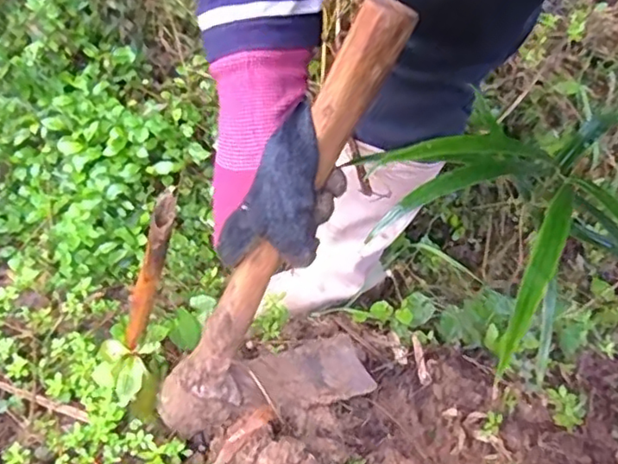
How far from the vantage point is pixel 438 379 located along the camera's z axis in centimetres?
61.6

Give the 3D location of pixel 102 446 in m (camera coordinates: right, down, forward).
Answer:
(-0.172, 0.178, 0.504)

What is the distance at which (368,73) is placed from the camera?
0.36 m

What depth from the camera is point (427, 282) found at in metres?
0.89

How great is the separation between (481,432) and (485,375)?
0.06 metres

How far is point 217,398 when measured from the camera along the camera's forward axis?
1.656ft

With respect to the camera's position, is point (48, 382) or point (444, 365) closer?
point (48, 382)

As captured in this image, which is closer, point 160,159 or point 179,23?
point 160,159

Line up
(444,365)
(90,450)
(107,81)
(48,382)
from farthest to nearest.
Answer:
(107,81) → (444,365) → (48,382) → (90,450)

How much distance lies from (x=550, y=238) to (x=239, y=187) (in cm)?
18.4

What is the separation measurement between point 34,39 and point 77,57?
6.6 cm

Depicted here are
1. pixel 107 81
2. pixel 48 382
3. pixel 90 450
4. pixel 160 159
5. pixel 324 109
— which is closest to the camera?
pixel 324 109

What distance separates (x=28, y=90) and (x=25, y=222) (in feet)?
0.73

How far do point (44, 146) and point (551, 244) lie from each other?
0.78 meters

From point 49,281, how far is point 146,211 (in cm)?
15.7

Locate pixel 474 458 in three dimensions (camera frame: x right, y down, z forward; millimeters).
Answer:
(152, 209, 567)

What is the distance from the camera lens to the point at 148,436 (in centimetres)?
51.4

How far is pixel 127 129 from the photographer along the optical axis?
883 millimetres

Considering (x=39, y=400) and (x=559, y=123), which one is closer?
(x=39, y=400)

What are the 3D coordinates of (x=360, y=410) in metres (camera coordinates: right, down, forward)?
(0.050, 0.176, 0.602)

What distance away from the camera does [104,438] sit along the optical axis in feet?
1.67

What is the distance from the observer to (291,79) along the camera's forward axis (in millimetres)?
372

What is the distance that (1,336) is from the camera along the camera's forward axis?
0.62 metres
